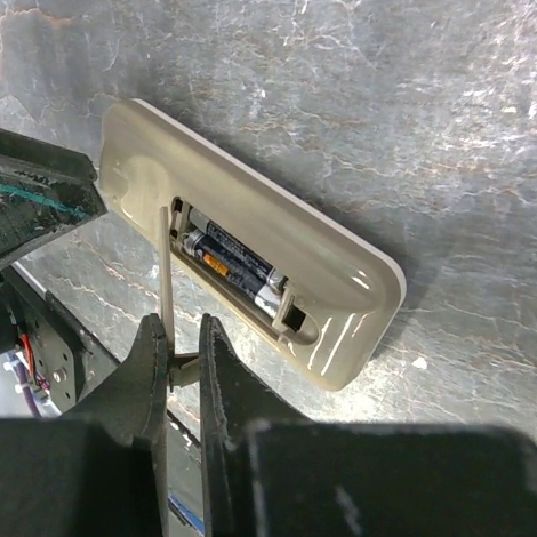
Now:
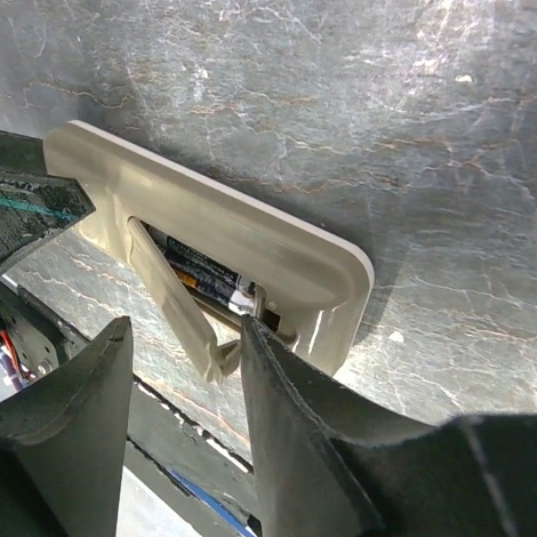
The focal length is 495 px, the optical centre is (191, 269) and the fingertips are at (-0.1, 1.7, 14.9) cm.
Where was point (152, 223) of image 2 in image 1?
[196, 205]
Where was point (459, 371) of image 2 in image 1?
[481, 403]
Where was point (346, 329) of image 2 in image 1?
[368, 342]
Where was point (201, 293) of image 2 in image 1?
[230, 282]
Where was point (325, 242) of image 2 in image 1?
[360, 248]
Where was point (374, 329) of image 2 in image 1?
[397, 354]
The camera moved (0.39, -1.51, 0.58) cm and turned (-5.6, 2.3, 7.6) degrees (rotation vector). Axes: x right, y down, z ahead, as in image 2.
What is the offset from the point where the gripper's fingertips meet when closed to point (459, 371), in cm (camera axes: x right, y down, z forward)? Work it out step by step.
In image 1: (481, 403)
Lens distortion: small
With the camera's turn undone = (481, 403) rotated by (5.6, -2.3, -7.6) degrees = (462, 314)
Shift in y = 314 - 371 = -57 px
Pixels from centre = 314 - 269 = 45 px
Depth = (focal length · move down - pixels from centre · move ahead) / shift = (495 · (-1.51) - 45 · 0.58) / (-57) = (-747.45 - 26.1) / (-57) = -773.55 / (-57) = 13.6 cm
Right of the camera = (x - centre x) · depth / focal length = (459 - 191) · 13.6 / 495 = 7.4 cm
Down from the camera = (y - centre y) · depth / focal length = (371 - 269) · 13.6 / 495 = 2.8 cm
Offset = (right, down, depth) - fingertips = (7.4, 2.8, 13.6) - (-0.1, 1.7, 14.9) = (7.5, 1.1, -1.3) cm
Between the fingers? no
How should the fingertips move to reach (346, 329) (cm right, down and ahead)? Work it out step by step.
In image 1: (368, 342)
Lens distortion: small
With the camera's turn undone = (368, 342) rotated by (5.6, -2.3, -7.6) degrees = (349, 270)
Shift in y = 270 - 329 = -59 px
Pixels from centre = 270 - 269 = 1 px
Depth = (focal length · move down - pixels from centre · move ahead) / shift = (495 · (-1.51) - 1 · 0.58) / (-59) = (-747.45 - 0.58) / (-59) = -748.03 / (-59) = 12.7 cm
Right of the camera = (x - centre x) · depth / focal length = (346 - 191) · 12.7 / 495 = 4.0 cm
Down from the camera = (y - centre y) · depth / focal length = (329 - 269) · 12.7 / 495 = 1.5 cm
Offset = (right, down, depth) - fingertips = (4.0, 1.5, 12.7) - (-0.1, 1.7, 14.9) = (4.1, -0.2, -2.2) cm
Between the fingers? no
